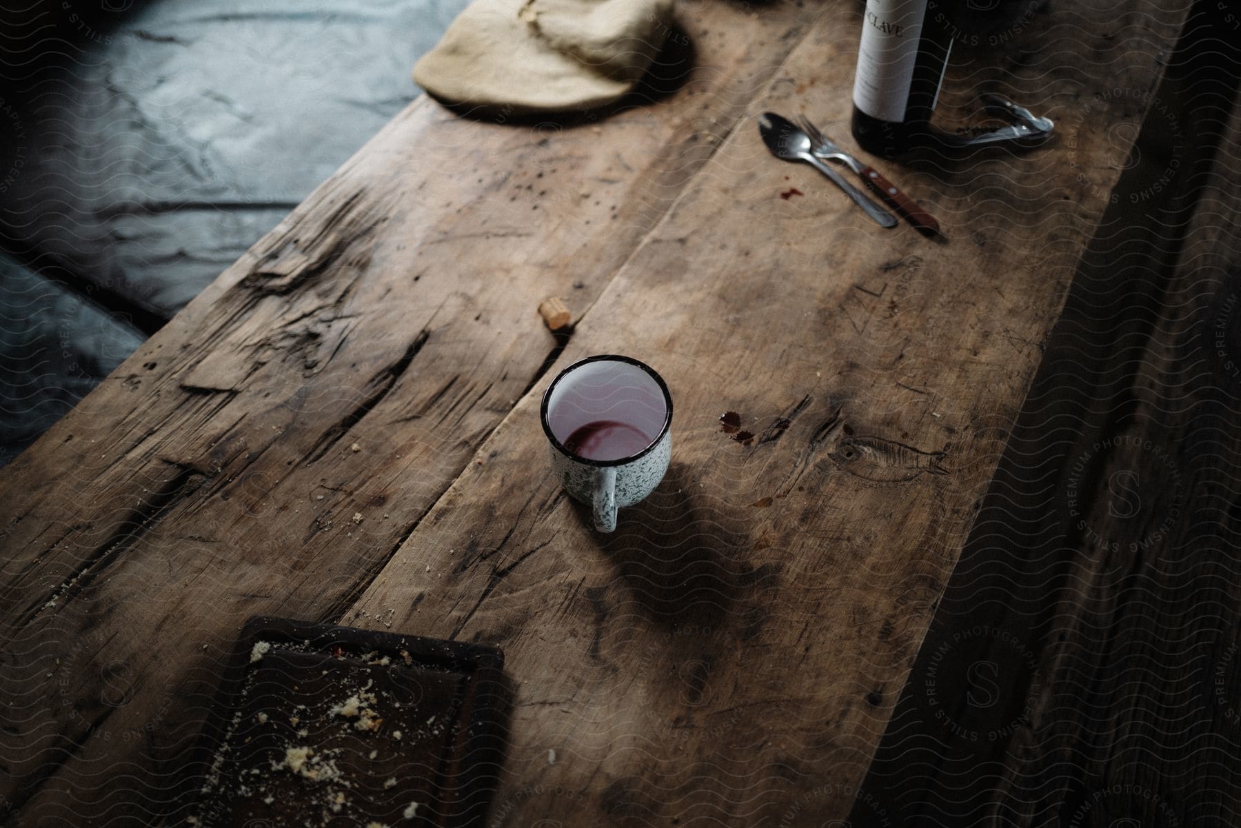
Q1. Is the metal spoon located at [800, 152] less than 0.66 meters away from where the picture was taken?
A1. no

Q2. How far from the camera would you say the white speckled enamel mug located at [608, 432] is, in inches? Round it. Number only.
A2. 27

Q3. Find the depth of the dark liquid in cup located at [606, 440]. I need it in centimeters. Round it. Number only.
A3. 69

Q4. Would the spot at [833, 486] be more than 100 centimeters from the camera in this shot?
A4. no

